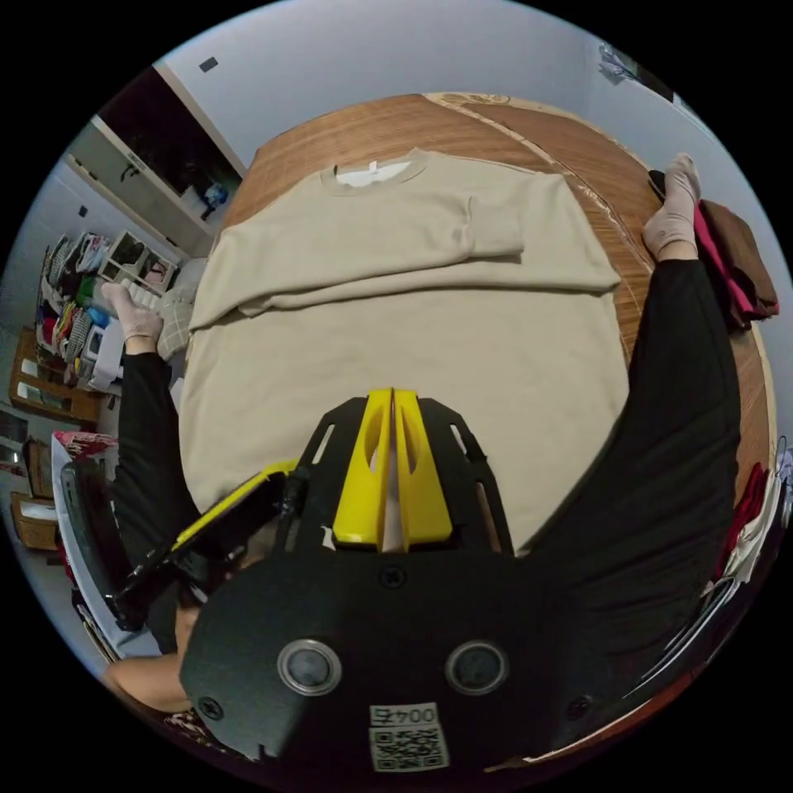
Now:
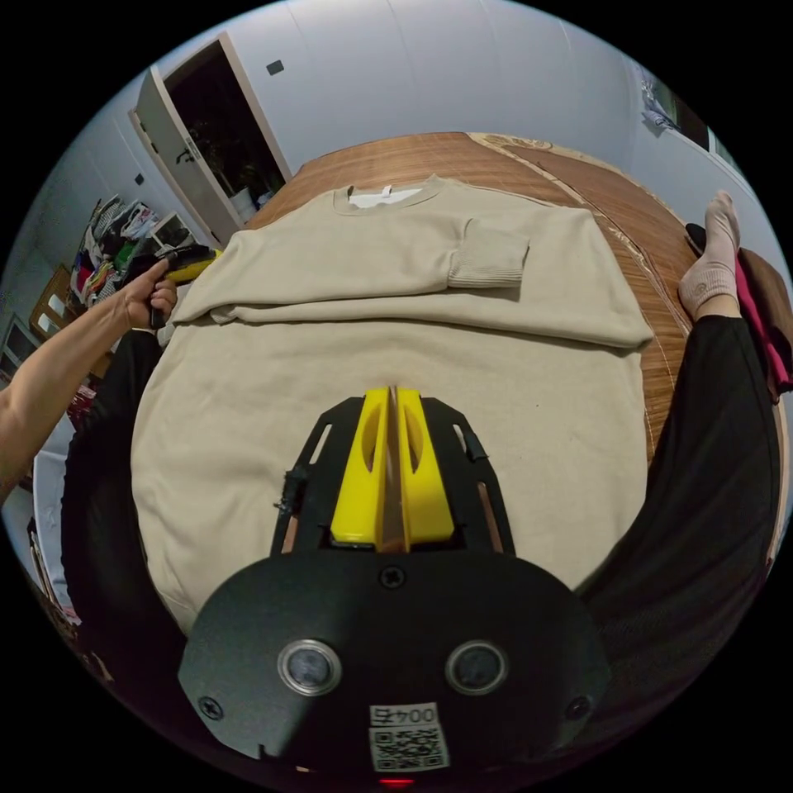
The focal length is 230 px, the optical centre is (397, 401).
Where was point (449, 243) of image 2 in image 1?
[458, 218]
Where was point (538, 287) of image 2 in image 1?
[530, 251]
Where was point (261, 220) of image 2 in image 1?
[242, 212]
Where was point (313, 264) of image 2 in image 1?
[336, 247]
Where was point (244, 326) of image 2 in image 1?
[282, 313]
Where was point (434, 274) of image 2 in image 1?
[456, 248]
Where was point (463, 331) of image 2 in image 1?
[485, 292]
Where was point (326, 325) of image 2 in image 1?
[373, 299]
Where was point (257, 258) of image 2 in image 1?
[266, 249]
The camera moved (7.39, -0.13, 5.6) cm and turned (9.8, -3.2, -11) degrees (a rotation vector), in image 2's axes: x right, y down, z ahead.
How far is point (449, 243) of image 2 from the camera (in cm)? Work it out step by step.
Match in image 1: (458, 218)
Lens distortion: too large to triangulate
Estimated depth ≈ 21.4 cm
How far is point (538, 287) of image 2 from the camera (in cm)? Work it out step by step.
Match in image 1: (530, 251)
Lens distortion: too large to triangulate
Estimated depth ≈ 18.0 cm
